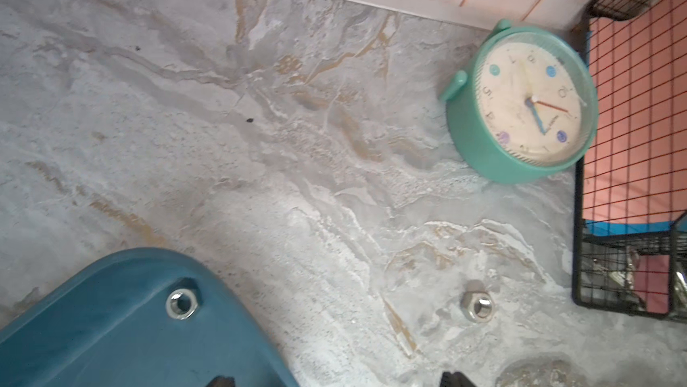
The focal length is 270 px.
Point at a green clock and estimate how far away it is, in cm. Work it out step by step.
Position in the image: (520, 99)
Edges: (469, 63), (580, 157)
Span in the image = √((580 - 469)² + (157 - 63)²) = 145 px
True span ≈ 12.1 cm
Distance from the camera = focal length × true span / span in the image = 270 × 12.1 / 145 = 22.5 cm
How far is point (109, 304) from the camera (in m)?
0.182
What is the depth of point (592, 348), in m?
0.253
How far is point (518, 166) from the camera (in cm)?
22.3
